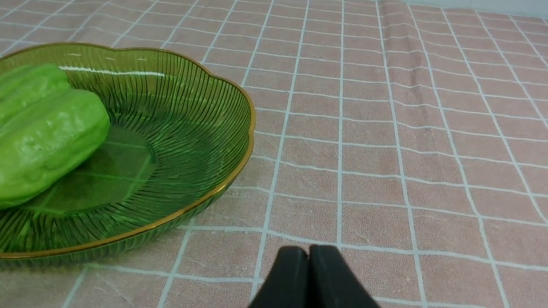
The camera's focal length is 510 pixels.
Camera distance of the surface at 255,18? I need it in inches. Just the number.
25.3
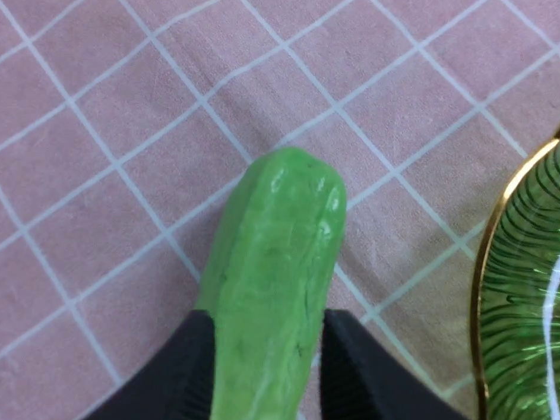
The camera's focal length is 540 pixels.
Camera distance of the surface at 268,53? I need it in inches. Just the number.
10.5
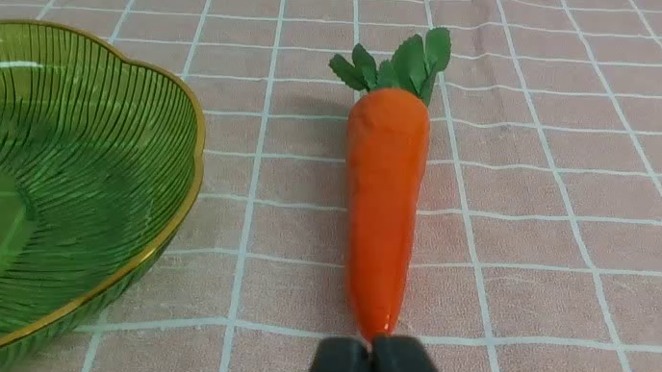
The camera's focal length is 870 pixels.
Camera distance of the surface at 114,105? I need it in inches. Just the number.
16.5
